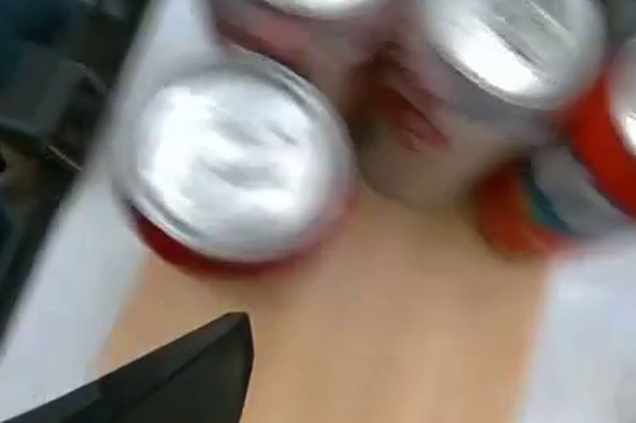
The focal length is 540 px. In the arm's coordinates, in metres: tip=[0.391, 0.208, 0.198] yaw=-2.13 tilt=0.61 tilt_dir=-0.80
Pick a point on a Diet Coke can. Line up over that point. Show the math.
Diet Coke can: at (304, 12)
Where the gripper would land: (367, 369)
Gap right in the image ≈ -0.034 m
Gap up in the image ≈ 0.096 m
Image right, in the arm's axes = (cos(yaw), sin(yaw)) = (cos(-2.13), sin(-2.13)) = (-0.531, -0.848)
Image up, in the arm's axes = (-sin(yaw), cos(yaw)) = (0.848, -0.531)
Move = gap right × image right + gap up × image up = -0.034 × (-0.531, -0.848) + 0.096 × (0.848, -0.531) = (0.099, -0.022) m
Goal = tip + move = (0.391, 0.208) + (0.099, -0.022) = (0.490, 0.186) m
Length of the move = √(0.099² + (-0.022)²) = 0.101 m
Already lined up (within 0.02 m)? 0.101 ≥ 0.02, so no
